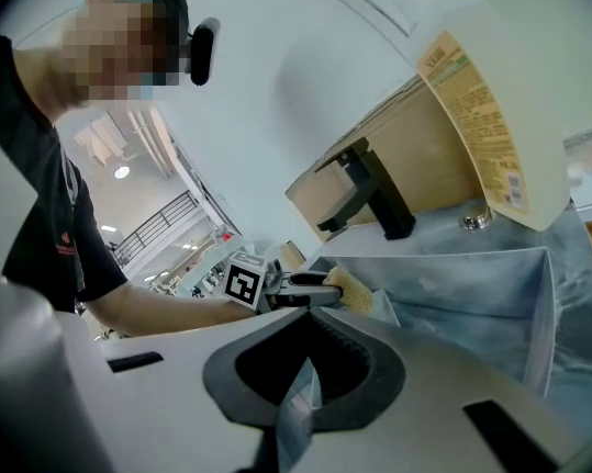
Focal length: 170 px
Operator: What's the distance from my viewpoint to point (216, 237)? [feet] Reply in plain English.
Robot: Relative to the camera, point (216, 237) sits at a depth of 16.1 feet.
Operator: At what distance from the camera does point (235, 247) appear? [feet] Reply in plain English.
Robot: The estimated depth of point (235, 247) from the camera is 4.2 feet.
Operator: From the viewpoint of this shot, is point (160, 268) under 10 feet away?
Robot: No
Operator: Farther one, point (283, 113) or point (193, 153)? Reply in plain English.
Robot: Between point (283, 113) and point (193, 153), the object deeper in the scene is point (193, 153).
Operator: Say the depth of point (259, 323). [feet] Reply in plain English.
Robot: The range from the camera to point (259, 323) is 0.3 feet.
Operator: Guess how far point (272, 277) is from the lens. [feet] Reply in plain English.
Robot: The range from the camera to point (272, 277) is 0.9 feet.
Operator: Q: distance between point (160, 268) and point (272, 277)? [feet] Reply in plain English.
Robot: Measured point to point, point (160, 268) and point (272, 277) are 23.9 feet apart.
